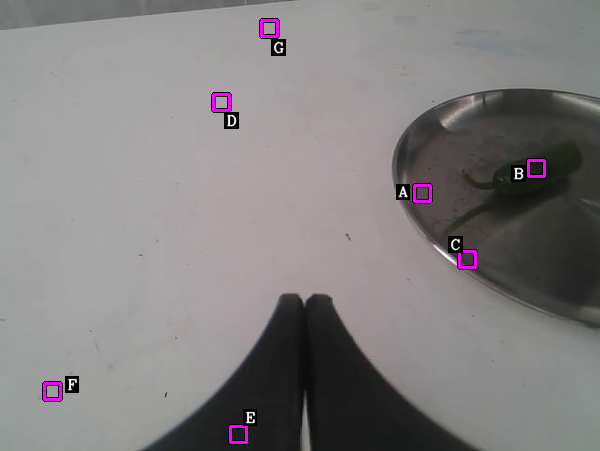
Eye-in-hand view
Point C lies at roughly 292 mm from the camera.
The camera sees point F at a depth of 236 mm.
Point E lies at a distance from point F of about 219 mm.
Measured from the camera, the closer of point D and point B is point B.
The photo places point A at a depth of 340 mm.
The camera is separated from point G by 622 mm.
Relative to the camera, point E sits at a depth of 62 mm.
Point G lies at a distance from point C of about 452 mm.
